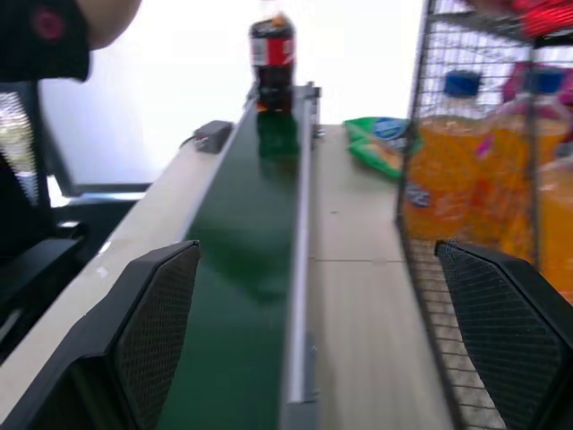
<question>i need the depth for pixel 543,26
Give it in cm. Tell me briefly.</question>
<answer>About 13.1 cm.</answer>
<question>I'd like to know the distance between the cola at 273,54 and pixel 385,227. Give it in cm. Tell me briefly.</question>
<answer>About 27.6 cm apart.</answer>
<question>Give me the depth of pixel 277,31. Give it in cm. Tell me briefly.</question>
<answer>Approximately 45.6 cm.</answer>
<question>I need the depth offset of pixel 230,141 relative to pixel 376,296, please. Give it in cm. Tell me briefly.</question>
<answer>Pixel 230,141 is farther by 13.2 cm.</answer>
